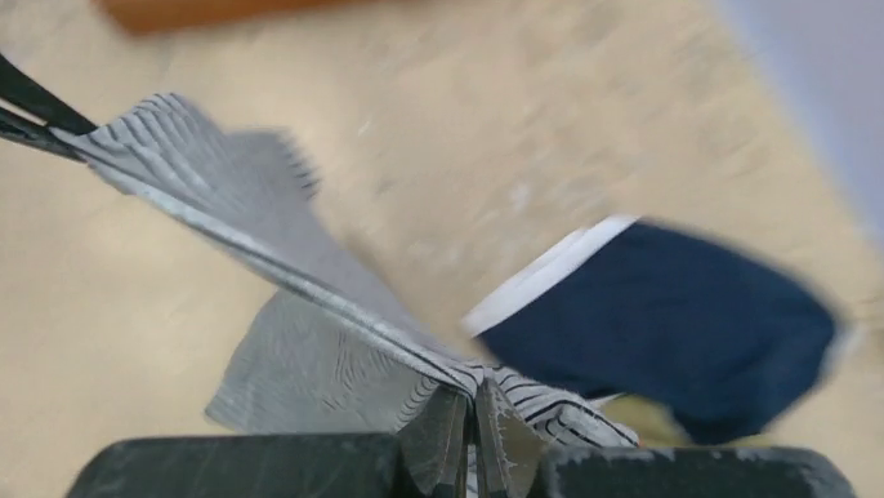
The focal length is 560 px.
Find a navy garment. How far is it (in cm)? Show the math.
Pixel: (678, 325)
Endpoints: (556, 284), (814, 385)
Size in the image = √((814 - 556)² + (385 - 284)²) = 277 px
Actual size ≈ 20.8 cm
Distance = focal length × actual size / size in the image = 560 × 20.8 / 277 = 42.1 cm
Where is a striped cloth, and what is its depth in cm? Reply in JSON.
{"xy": [302, 383], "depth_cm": 40.0}
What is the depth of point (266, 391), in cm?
40.7
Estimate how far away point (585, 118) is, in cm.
47.1
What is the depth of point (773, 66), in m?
0.484
